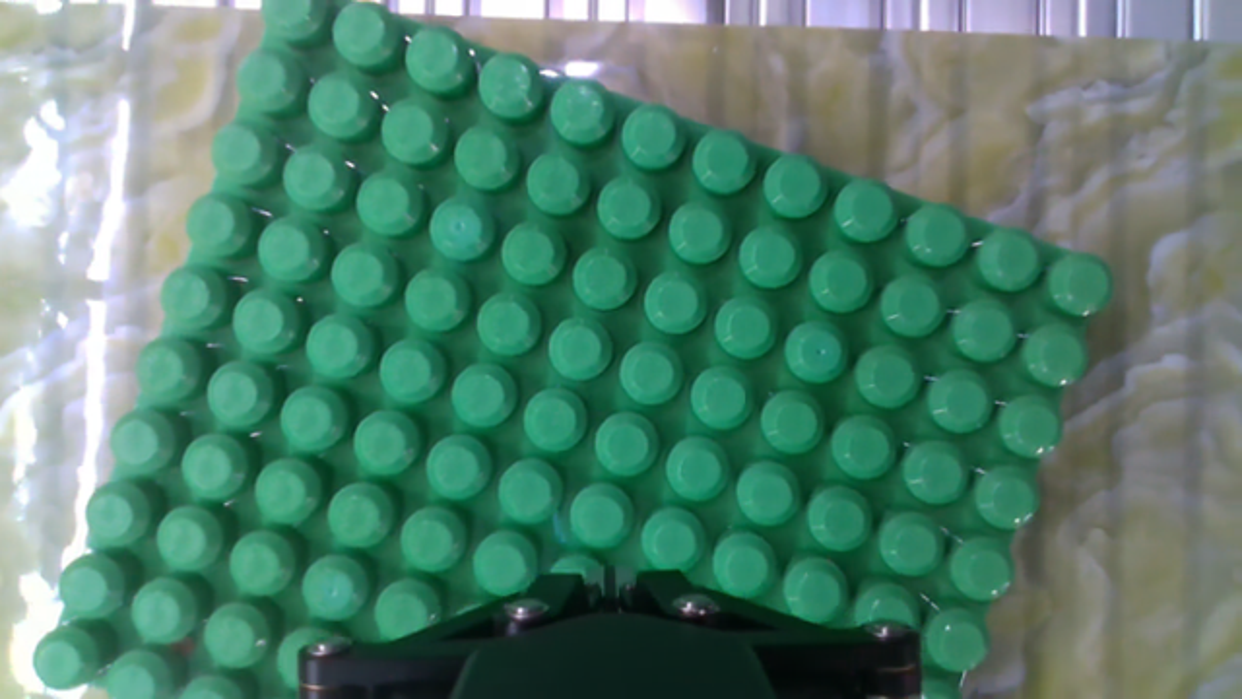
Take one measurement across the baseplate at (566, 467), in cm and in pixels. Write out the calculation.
True span: about 37.0 cm
Endpoints: (163, 328), (985, 613)
Span in the image = sqrt((985 - 163)^2 + (613 - 328)^2) = 870 px
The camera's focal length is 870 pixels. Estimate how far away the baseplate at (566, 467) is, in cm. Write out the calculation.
Depth = focal length * true span / span in the image = 870 * 37.0 / 870 = 37.0 cm
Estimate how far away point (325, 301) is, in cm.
37.4
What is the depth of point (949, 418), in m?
0.371
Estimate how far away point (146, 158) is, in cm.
42.6
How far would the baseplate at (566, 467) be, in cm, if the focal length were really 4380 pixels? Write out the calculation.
Depth = focal length * true span / span in the image = 4380 * 37.0 / 870 = 186.3 cm
